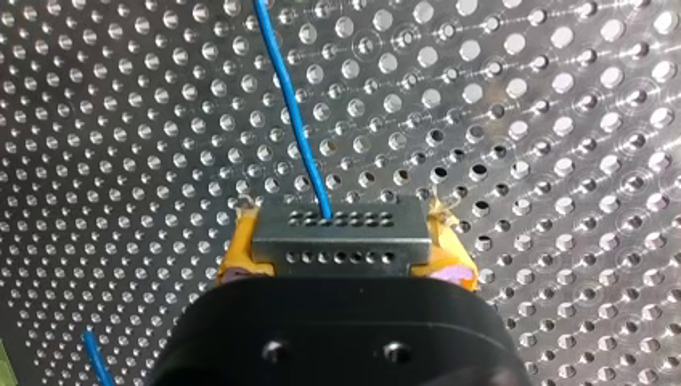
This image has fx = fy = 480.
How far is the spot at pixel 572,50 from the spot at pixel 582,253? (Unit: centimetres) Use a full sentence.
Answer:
Taking depth into account, the spot at pixel 572,50 and the spot at pixel 582,253 are 10.1 cm apart.
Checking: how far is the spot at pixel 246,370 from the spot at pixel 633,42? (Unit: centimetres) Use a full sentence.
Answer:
As the crow flies, the spot at pixel 246,370 to the spot at pixel 633,42 is 21.5 cm.
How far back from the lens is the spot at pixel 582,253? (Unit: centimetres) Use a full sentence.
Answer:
As far as I can tell, the spot at pixel 582,253 is 24.7 cm from the camera.
